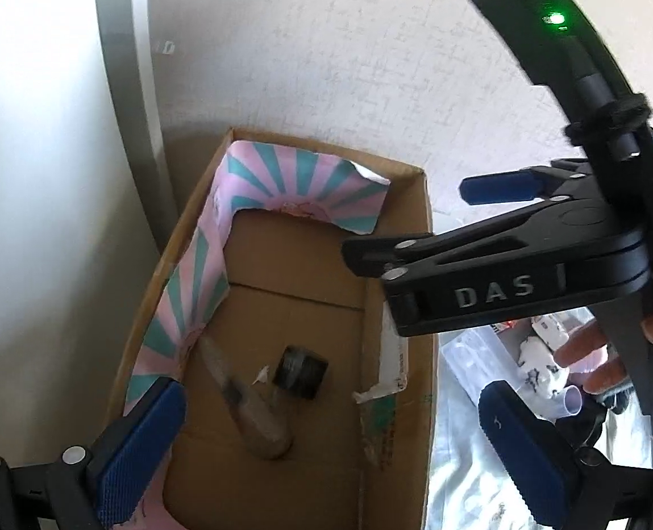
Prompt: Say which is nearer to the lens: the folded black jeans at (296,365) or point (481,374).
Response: not in frame

Prompt: Does the photo show an open cardboard box? True or false?
Response: true

Prompt: Find a small black round jar and give the pixel.
Response: (302,372)

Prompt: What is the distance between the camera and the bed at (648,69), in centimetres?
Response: bed not found

